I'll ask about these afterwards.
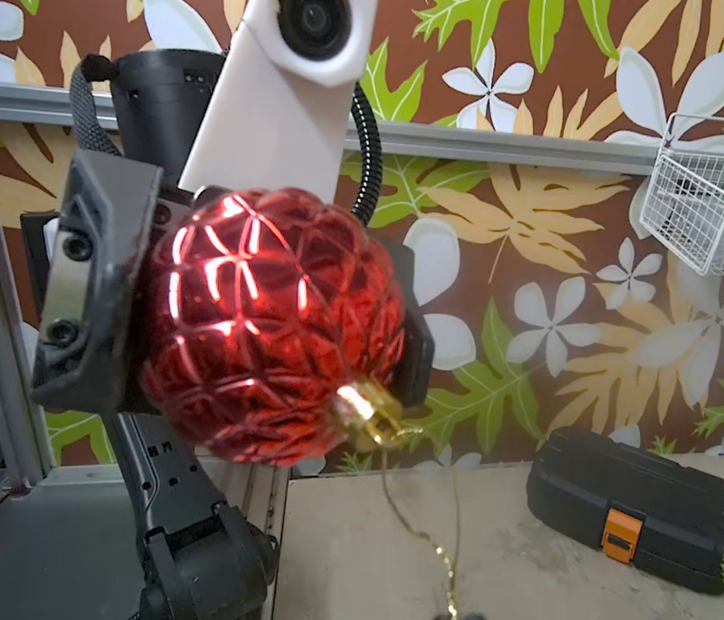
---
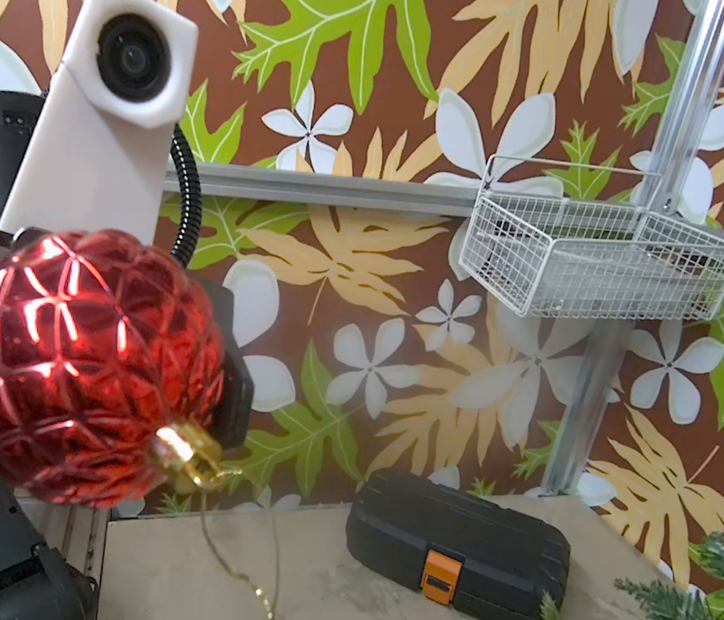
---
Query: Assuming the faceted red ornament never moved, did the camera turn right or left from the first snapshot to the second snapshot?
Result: Right.
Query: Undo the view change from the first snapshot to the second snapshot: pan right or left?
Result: Left.
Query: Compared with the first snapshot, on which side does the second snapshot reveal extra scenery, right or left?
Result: Right.
